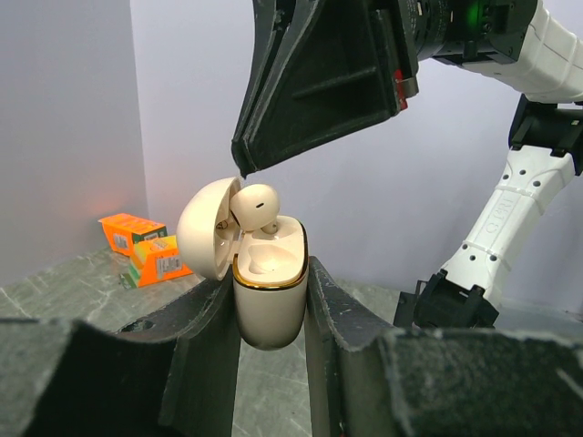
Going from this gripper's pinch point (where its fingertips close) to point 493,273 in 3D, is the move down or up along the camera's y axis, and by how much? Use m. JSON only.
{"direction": "down", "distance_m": 0.042}

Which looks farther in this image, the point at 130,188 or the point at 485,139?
the point at 130,188

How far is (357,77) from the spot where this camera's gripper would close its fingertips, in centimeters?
9.1

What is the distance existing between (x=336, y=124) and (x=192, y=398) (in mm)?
128

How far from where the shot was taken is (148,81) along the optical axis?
0.850m

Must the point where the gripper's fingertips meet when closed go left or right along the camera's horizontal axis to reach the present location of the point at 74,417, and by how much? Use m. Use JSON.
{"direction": "left", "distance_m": 0.016}

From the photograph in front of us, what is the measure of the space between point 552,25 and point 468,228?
0.421 m

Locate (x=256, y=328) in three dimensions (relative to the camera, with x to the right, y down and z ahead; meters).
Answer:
(-0.010, 0.032, 0.105)

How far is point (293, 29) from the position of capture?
147mm

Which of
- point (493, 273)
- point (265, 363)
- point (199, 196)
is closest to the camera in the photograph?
point (199, 196)

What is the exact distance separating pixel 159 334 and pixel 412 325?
1.995 ft

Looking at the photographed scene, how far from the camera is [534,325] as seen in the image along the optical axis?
611 mm

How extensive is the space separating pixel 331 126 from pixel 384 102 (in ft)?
0.107

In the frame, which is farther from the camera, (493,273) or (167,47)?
(167,47)

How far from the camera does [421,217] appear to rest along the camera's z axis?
703 millimetres

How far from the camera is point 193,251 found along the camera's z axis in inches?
3.87

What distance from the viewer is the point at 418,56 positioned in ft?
0.764

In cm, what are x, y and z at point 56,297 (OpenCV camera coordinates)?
(-43.0, 14.0, 64.7)

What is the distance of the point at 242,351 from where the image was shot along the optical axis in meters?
0.528

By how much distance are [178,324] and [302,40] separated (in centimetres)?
11.9

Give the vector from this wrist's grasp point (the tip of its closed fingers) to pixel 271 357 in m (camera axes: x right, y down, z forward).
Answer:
(-0.022, 0.182, 0.371)

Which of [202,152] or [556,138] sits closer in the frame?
[556,138]

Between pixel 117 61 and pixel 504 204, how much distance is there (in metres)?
0.830

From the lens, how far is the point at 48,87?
685 millimetres

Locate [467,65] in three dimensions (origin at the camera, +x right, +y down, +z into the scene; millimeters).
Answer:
(158, -139, 314)

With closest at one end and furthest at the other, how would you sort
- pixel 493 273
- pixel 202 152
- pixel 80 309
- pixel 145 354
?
1. pixel 145 354
2. pixel 493 273
3. pixel 80 309
4. pixel 202 152

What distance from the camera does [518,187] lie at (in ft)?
1.370
